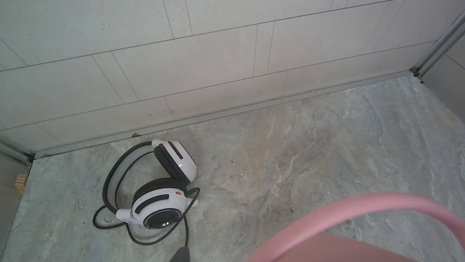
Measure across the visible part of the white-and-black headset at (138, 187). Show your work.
Actual span: about 20.9 cm
Edge pixels: (105, 179), (197, 202)
Apparent span = sqrt((197 - 105)^2 + (202 - 179)^2) = 95 px
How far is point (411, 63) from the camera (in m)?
0.583
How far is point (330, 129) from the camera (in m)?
0.482
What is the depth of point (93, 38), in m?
0.331
